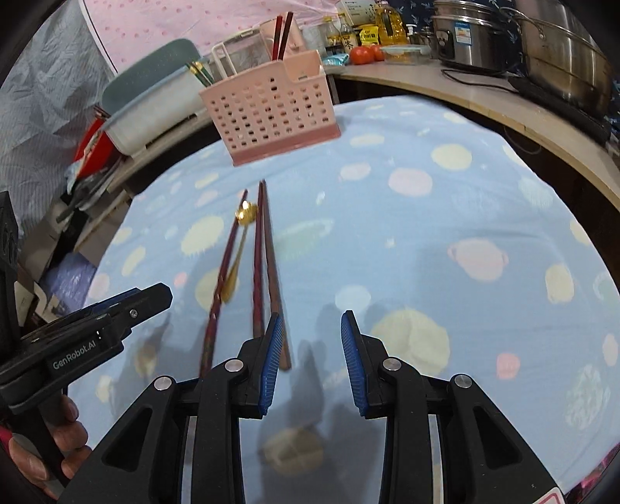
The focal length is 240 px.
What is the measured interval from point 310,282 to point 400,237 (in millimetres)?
81

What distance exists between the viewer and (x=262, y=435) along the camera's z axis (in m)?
0.12

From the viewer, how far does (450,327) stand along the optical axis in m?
0.13

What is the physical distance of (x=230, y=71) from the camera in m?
0.58

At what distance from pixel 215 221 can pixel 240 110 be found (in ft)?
0.57

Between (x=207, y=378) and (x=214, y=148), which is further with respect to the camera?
(x=214, y=148)

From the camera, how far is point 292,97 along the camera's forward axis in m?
0.28

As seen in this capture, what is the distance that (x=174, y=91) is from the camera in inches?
19.09

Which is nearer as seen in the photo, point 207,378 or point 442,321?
point 207,378

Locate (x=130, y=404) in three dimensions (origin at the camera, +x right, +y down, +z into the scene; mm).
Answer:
(-170, 135, 145)

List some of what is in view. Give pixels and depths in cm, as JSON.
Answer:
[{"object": "white tub", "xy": [155, 108], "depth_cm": 49.3}, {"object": "pink perforated utensil basket", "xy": [267, 112], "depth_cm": 29.4}, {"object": "single chopstick", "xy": [223, 279], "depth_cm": 20.7}, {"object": "gold spoon", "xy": [247, 213], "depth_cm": 24.7}]

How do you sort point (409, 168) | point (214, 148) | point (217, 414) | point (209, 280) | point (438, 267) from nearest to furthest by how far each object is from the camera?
point (217, 414) → point (438, 267) → point (209, 280) → point (409, 168) → point (214, 148)

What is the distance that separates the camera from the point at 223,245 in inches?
9.41

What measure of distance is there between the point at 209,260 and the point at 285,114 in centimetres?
23.2

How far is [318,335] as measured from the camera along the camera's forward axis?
0.15 m

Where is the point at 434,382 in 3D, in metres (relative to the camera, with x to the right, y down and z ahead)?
(0.045, 0.044, 0.071)

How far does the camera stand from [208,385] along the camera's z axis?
0.210 ft

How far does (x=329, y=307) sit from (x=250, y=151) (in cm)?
29.5
